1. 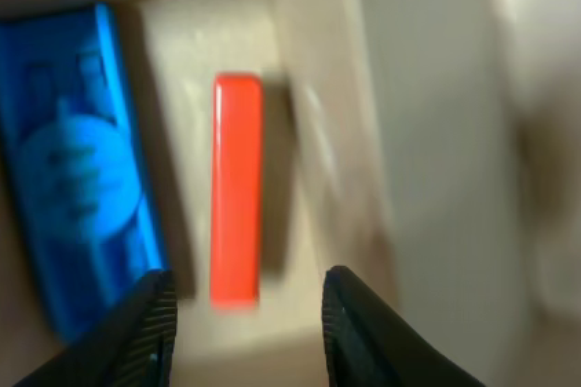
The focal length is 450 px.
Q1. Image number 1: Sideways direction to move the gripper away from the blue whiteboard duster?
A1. right

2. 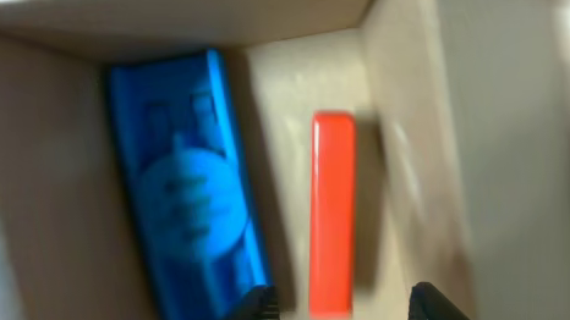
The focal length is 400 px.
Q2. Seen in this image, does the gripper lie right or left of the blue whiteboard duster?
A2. right

